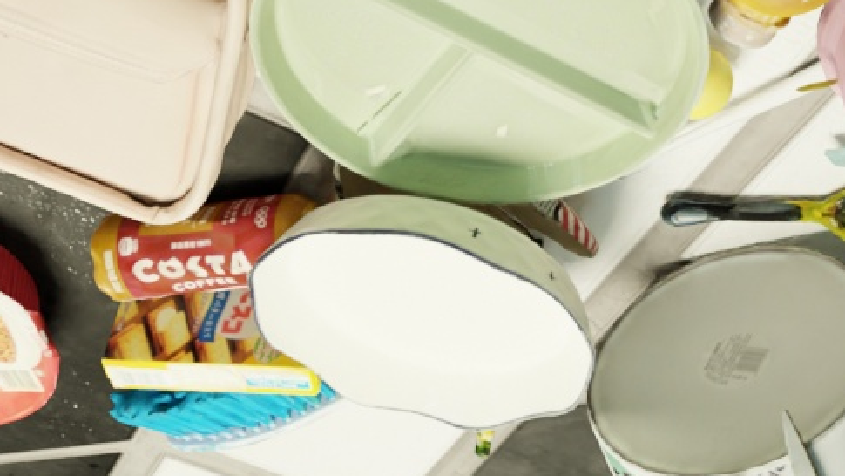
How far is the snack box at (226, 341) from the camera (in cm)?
104.5
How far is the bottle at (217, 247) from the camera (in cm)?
100.6
